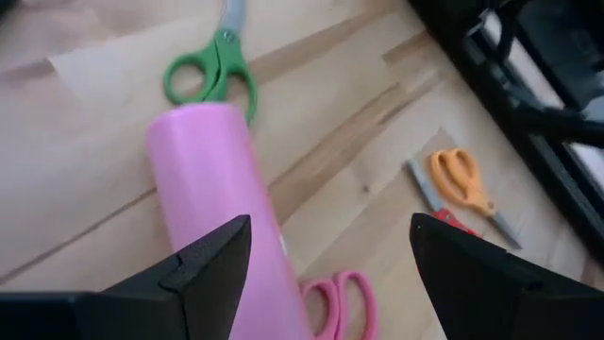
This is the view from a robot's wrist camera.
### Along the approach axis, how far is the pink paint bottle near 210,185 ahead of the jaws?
Around 2.5 cm forward.

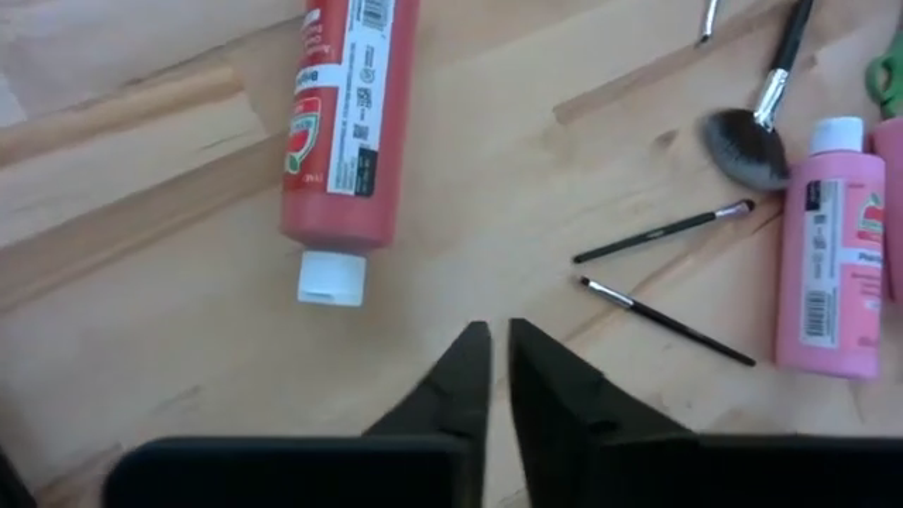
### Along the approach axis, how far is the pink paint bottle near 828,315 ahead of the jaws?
Around 14.5 cm forward.

